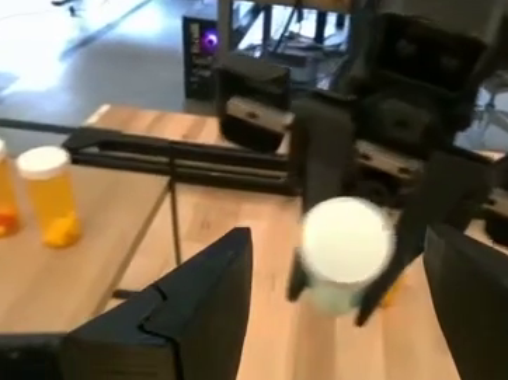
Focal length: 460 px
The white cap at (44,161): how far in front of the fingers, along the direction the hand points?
14.6 cm
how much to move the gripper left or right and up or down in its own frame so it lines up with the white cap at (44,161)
left: 15.5 cm; down: 3.0 cm
